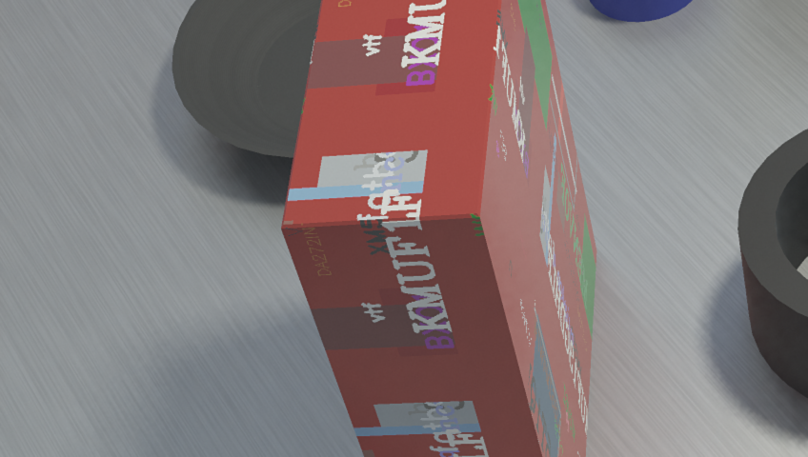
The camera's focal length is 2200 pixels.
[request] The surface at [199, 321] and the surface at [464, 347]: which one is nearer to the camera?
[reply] surface at [464, 347]
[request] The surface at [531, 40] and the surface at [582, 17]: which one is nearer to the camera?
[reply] surface at [531, 40]
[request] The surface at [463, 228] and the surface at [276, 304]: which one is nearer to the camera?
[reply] surface at [463, 228]
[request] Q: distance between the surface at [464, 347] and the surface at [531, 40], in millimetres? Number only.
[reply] 116
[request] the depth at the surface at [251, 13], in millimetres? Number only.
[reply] 945
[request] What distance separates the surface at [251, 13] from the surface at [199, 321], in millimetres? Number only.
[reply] 159
